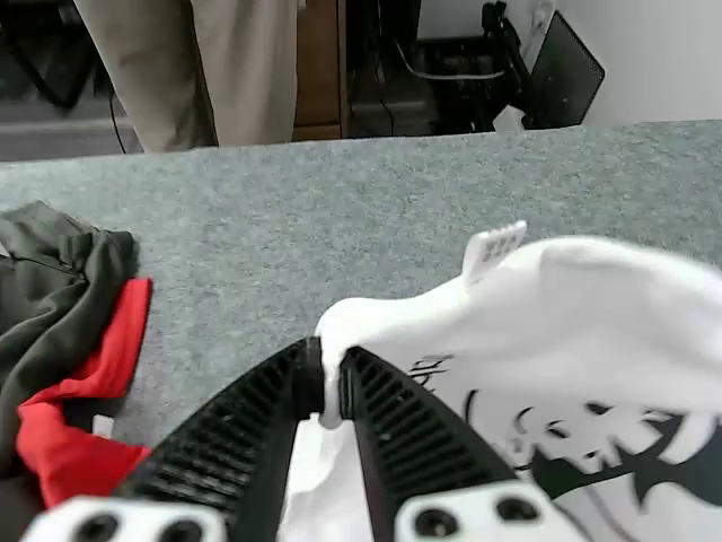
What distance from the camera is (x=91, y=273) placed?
44.8 centimetres

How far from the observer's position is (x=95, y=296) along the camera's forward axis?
1.434ft

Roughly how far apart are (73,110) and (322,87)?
934 millimetres

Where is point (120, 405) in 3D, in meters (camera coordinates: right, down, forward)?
(-0.185, 0.114, 0.422)

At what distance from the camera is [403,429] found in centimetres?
9.6

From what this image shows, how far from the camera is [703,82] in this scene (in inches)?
30.46

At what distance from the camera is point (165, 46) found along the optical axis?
2.447ft

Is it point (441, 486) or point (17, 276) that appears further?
point (17, 276)

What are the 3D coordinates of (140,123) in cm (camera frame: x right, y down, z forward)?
(-33.6, -23.2, 84.4)

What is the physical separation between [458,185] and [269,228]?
0.642 ft

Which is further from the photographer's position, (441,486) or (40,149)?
(40,149)

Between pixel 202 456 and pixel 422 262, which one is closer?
pixel 202 456

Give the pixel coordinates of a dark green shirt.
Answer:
[51, 282]

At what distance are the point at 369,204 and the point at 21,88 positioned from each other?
5.614 ft

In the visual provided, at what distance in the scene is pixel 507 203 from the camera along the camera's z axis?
19.53 inches

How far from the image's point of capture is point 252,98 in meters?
0.78

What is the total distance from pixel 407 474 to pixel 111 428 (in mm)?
386

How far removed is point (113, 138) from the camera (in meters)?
1.50

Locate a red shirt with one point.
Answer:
[68,446]
